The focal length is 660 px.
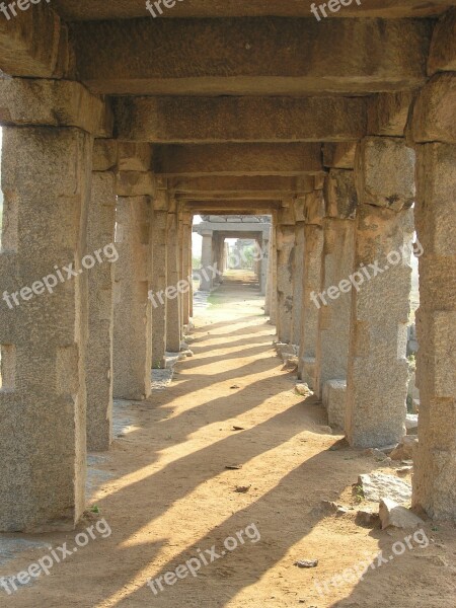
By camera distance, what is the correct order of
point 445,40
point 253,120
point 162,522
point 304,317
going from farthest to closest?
1. point 304,317
2. point 253,120
3. point 162,522
4. point 445,40

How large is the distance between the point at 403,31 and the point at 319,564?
4.04 m

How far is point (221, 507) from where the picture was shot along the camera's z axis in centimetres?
625

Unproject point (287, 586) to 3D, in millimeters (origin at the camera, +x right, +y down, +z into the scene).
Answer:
(412, 1959, 4602)

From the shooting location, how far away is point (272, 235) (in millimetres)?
23719

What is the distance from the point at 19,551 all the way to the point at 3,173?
9.65ft

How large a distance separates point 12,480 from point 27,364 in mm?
953

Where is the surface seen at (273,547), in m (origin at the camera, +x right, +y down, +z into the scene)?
(0.36, 1.94, 5.29)

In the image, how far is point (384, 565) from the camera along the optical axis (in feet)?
16.0

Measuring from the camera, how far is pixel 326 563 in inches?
195

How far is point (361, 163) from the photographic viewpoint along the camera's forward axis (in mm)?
7480

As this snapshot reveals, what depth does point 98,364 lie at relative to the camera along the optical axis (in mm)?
8070

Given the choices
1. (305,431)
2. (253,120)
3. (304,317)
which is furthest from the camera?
(304,317)

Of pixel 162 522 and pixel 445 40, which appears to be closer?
pixel 445 40

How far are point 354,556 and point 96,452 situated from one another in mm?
3935

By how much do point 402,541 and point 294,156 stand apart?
5.81 metres

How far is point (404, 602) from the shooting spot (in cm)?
430

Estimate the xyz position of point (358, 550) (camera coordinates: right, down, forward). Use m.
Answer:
(1.01, 1.92, 5.15)

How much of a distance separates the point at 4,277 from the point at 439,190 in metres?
3.51

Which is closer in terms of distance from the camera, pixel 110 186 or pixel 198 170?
pixel 110 186

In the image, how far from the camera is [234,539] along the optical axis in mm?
5418

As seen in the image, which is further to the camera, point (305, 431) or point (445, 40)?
point (305, 431)

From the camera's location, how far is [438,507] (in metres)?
5.38
